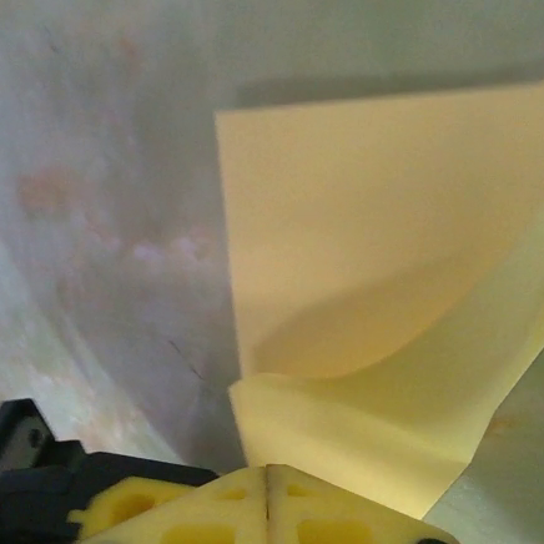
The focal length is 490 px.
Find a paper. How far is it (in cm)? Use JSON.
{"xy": [419, 237], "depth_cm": 8.6}
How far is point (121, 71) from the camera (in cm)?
14.1
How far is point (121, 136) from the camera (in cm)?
15.0
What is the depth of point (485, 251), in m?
0.078
